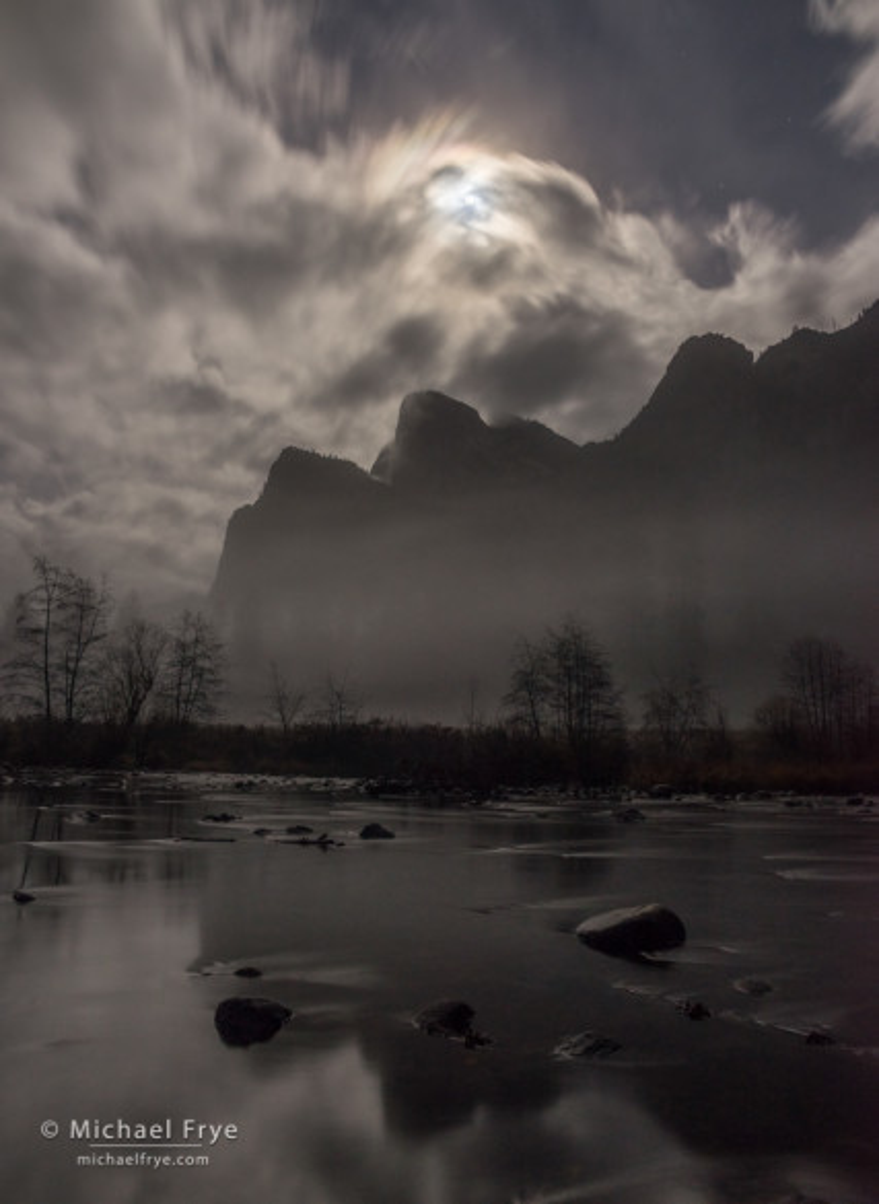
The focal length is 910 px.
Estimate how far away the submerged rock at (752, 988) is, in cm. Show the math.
Edges: (733, 984), (771, 991)
Physical size: about 36.0 cm
Size in the image = sqrt((771 - 733)^2 + (991 - 984)^2) = 39 px
Distance = focal length * physical size / size in the image = 910 * 36.0 / 39 = 840.0 cm
